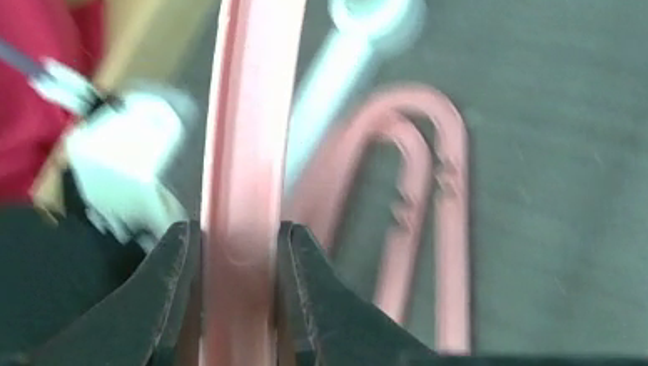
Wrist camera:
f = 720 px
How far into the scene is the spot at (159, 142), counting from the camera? 294 millimetres
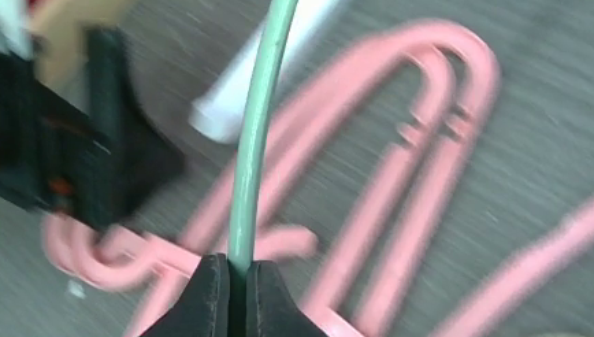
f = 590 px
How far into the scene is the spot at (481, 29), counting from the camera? 401 millimetres
